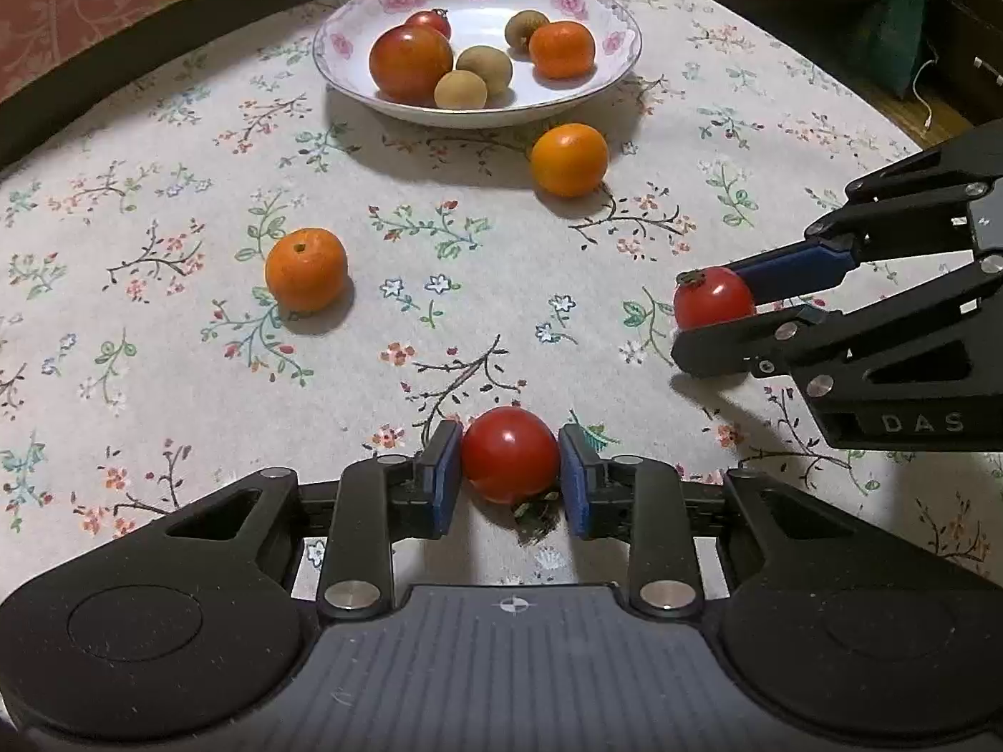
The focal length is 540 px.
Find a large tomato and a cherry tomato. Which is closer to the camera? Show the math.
Large tomato: pixel (409, 59), depth ≈ 23.4 cm
Cherry tomato: pixel (508, 447), depth ≈ 13.8 cm
Depths: 13.8 < 23.4
Closer: cherry tomato
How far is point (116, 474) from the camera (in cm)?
14.7
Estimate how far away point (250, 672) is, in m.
0.042
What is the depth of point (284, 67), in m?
0.295
